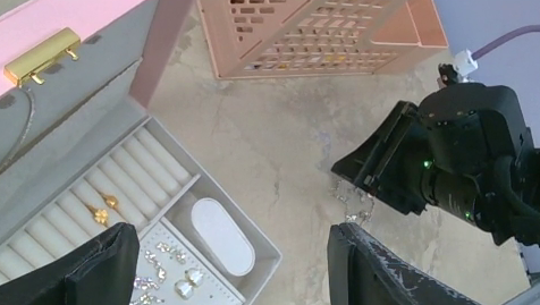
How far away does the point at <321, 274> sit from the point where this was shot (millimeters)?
545 mm.
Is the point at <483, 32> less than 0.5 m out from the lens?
No.
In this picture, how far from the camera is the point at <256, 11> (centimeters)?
47.4 cm.
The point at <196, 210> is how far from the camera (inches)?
15.2 in.
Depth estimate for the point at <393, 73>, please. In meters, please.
0.714 m.
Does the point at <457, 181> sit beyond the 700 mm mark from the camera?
No.
